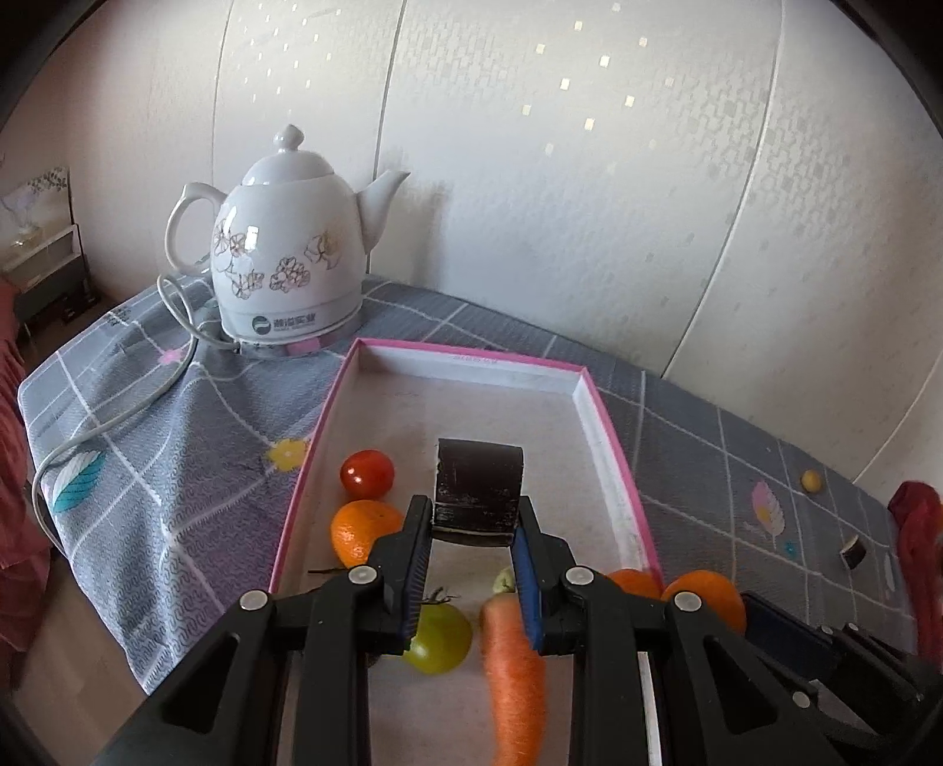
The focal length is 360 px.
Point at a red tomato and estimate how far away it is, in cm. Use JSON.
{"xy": [366, 473], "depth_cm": 19.2}
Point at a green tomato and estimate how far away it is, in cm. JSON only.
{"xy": [439, 638], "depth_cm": 12.8}
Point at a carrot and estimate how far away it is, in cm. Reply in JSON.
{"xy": [515, 678], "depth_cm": 12.1}
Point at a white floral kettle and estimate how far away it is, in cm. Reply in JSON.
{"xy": [289, 260], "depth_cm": 23.9}
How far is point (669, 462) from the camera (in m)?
0.27
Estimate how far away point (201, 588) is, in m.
0.12
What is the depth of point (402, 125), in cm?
31.2
